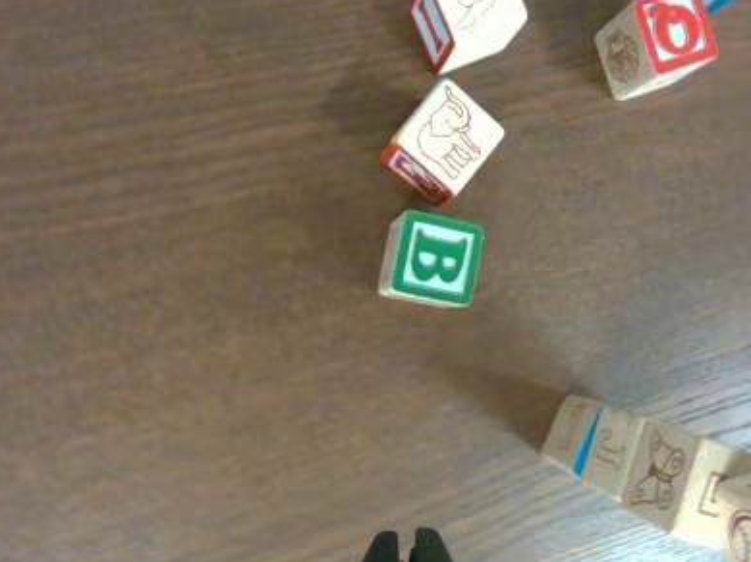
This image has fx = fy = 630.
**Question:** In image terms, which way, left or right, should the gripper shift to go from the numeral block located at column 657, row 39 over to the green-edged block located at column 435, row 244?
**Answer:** left

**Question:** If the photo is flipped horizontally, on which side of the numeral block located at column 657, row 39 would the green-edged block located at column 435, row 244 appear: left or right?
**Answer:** right

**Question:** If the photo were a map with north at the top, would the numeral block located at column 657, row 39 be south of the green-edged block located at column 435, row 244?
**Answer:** no

